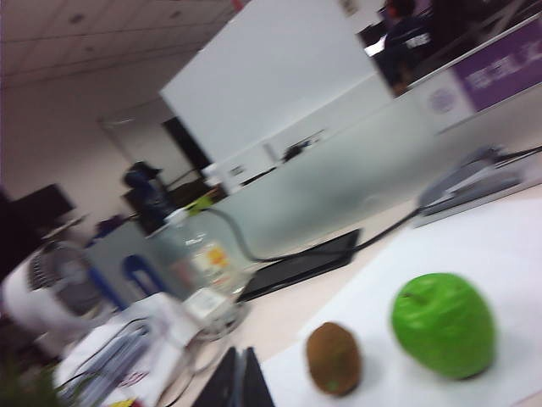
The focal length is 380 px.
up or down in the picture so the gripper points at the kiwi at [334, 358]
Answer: Move the hand down.
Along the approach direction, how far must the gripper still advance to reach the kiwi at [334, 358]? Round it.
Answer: Around 17 centimetres to go.
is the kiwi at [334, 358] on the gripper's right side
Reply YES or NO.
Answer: YES
